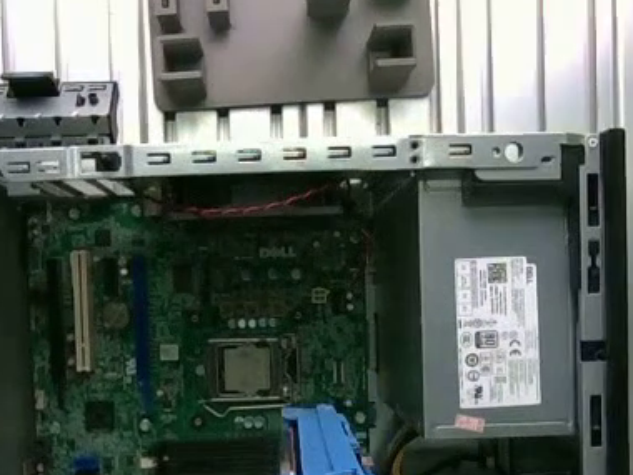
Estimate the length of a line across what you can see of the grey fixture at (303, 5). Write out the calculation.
Real size ≈ 20.3 cm
Edge pixels: (150, 11), (428, 1)
Apparent size = √((428 - 150)² + (11 - 1)²) = 278 px
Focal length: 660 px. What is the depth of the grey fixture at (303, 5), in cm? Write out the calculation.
Distance from the camera = focal length × real size / apparent size = 660 × 20.3 / 278 = 48.2 cm
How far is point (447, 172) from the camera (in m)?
0.330
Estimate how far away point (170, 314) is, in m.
0.476
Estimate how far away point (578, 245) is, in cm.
33.1
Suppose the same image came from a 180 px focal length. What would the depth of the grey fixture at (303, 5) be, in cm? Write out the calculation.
Distance from the camera = focal length × real size / apparent size = 180 × 20.3 / 278 = 13.1 cm
